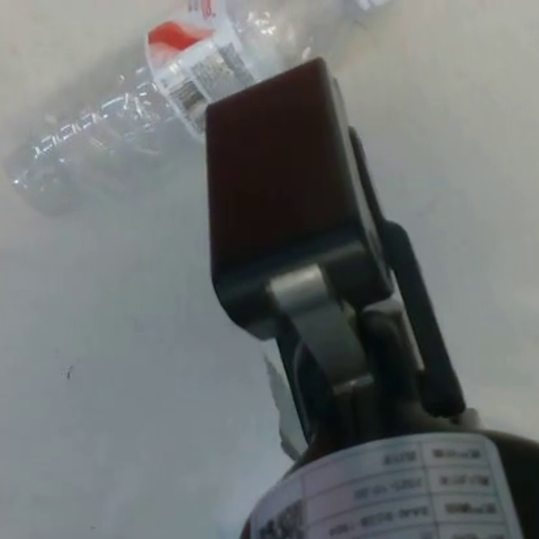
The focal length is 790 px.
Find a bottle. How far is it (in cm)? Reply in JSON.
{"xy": [131, 124], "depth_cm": 42.1}
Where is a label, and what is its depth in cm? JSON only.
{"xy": [198, 62], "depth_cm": 39.0}
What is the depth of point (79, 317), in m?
0.585
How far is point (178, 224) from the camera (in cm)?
52.8
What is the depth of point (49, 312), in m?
0.581
